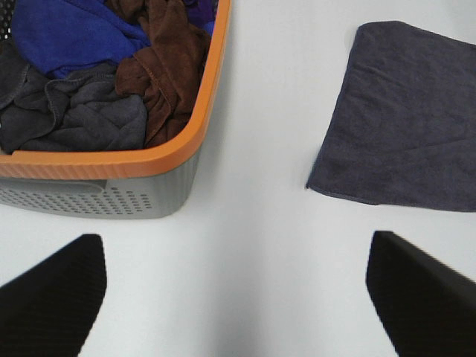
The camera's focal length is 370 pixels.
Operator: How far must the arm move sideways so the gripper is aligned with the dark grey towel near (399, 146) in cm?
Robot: right: 21.9 cm
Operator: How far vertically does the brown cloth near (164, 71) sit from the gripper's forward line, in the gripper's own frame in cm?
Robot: up: 2.3 cm
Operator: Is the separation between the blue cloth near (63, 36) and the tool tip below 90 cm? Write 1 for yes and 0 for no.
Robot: 1
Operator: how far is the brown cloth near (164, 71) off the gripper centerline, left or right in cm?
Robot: left: 7.4 cm
